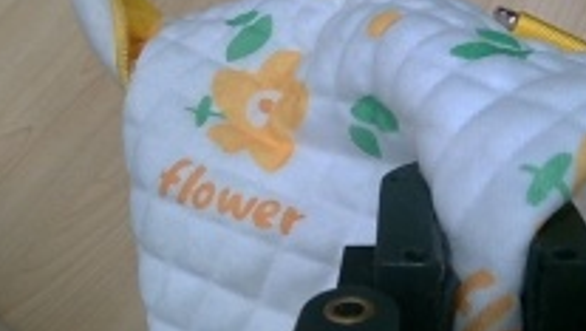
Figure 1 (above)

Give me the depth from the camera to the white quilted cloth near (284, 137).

~13.1 cm

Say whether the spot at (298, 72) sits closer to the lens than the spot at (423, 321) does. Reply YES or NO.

NO

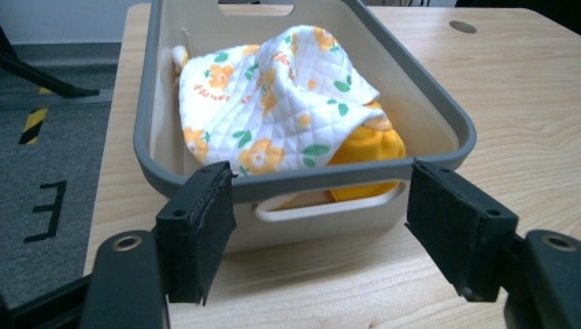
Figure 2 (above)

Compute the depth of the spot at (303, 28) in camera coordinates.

~20.7 cm

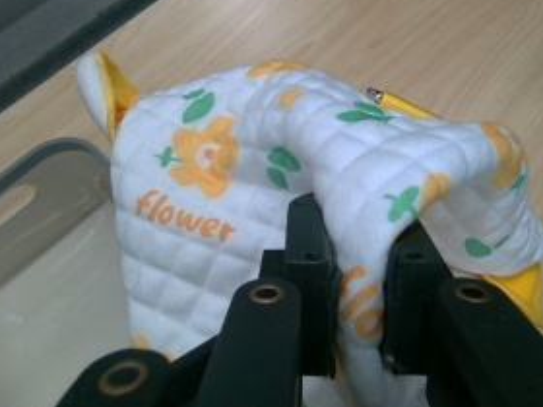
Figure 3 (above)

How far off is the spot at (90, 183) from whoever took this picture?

~35.8 cm

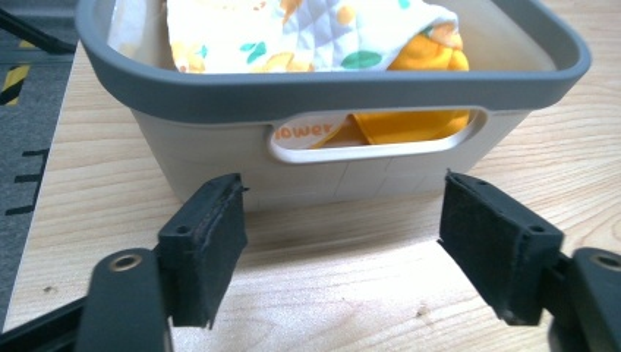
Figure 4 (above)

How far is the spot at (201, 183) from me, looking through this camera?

~11.7 cm

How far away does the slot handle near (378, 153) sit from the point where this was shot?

~13.1 cm

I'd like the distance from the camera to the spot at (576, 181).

~21.5 cm

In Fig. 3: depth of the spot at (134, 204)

~13.8 cm

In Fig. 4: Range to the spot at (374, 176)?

~15.0 cm

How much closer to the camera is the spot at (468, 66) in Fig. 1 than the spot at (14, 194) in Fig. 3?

27.8 cm

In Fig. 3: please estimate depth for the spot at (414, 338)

~7.8 cm

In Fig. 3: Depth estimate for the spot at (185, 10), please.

~48.9 cm

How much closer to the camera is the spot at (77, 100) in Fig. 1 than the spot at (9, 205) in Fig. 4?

41.3 cm

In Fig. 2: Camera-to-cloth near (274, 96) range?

~18.0 cm

